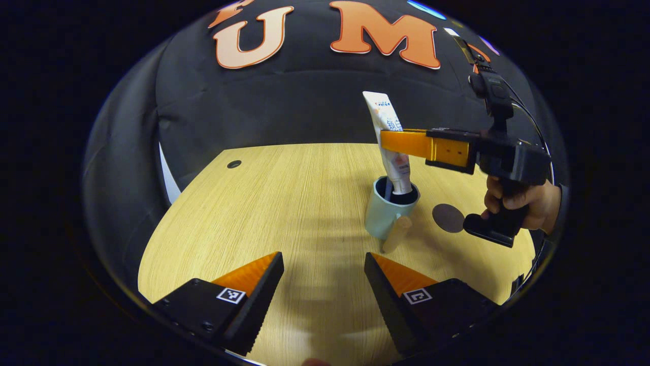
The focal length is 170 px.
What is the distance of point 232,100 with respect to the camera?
1.439 feet

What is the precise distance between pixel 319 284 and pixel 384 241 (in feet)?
0.460

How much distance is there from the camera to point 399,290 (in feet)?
0.249

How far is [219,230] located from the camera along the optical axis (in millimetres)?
278

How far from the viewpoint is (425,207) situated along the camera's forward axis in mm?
327

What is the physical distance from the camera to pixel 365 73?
39.6 centimetres

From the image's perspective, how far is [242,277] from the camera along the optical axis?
0.092 metres

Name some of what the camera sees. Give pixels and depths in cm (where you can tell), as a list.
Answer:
- wooden desktop (284,204): 34.9 cm
- pale blue-green cup (388,211): 22.0 cm
- toothpaste tube (398,166): 19.4 cm
- dark round coaster (448,217): 29.4 cm
- toothbrush (388,189)

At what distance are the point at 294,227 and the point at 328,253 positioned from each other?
8.6cm

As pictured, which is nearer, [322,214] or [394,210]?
[394,210]

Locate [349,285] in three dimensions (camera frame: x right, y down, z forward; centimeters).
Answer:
(3.8, 16.7, 19.8)

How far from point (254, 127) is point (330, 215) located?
0.470 meters

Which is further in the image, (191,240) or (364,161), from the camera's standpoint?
(364,161)

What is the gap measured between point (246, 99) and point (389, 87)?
49.7cm

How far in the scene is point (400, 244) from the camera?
252 mm

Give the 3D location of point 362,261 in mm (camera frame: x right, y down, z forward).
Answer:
(61, 138, 231)

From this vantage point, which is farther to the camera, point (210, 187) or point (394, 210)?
point (210, 187)

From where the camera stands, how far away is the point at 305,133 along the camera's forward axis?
1.875 feet
